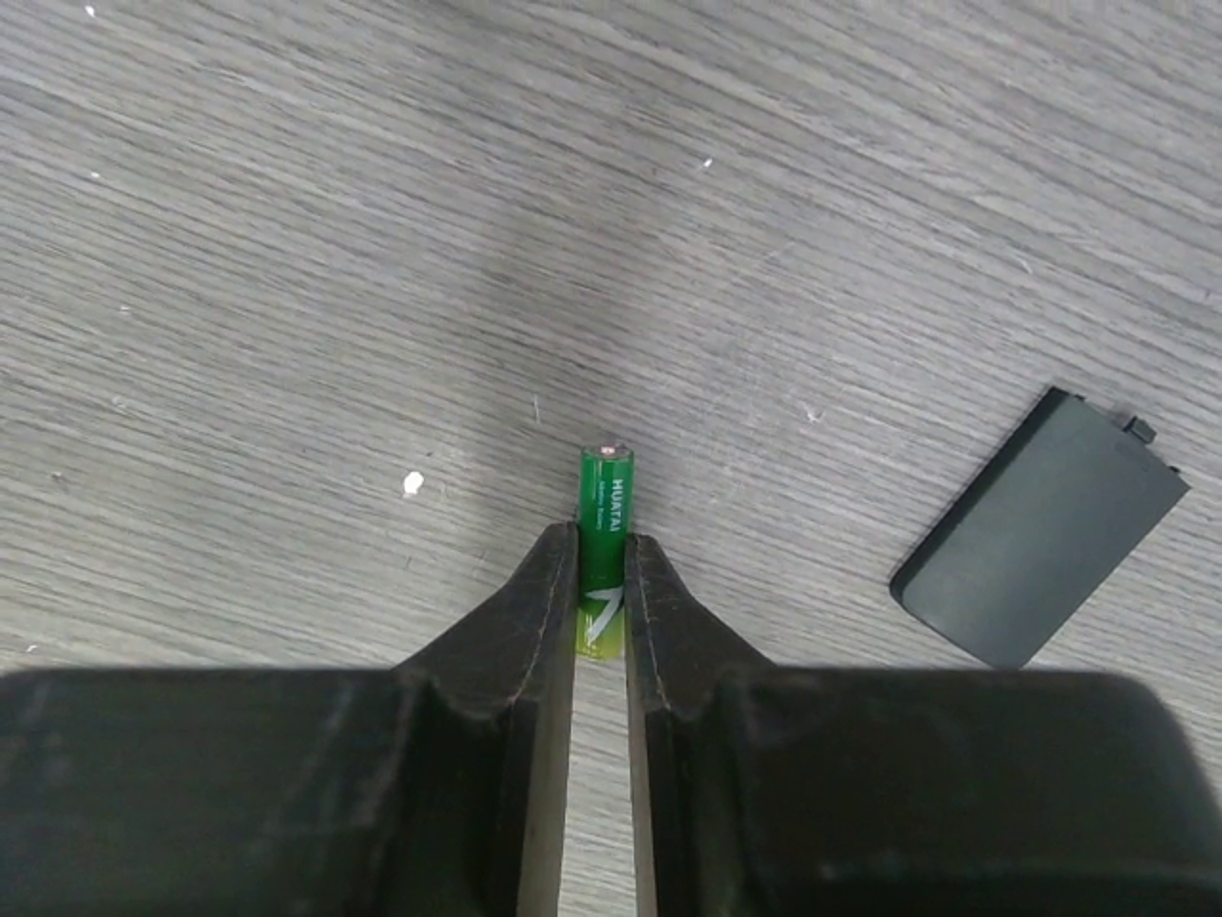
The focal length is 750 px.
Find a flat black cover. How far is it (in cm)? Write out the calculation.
Position in the image: (1041, 554)
Opposite edges: (950, 640), (1135, 419)
Size in pixels = sqrt((1135 - 950)^2 + (640 - 419)^2) = 288 px
Physical size ≈ 5.9 cm
Depth = focal length * physical size / size in pixels = 750 * 5.9 / 288 = 15.4 cm
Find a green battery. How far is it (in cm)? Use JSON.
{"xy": [608, 501], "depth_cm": 14.0}
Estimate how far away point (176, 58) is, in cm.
12.5
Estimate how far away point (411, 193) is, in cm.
13.4
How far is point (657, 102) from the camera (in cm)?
13.1
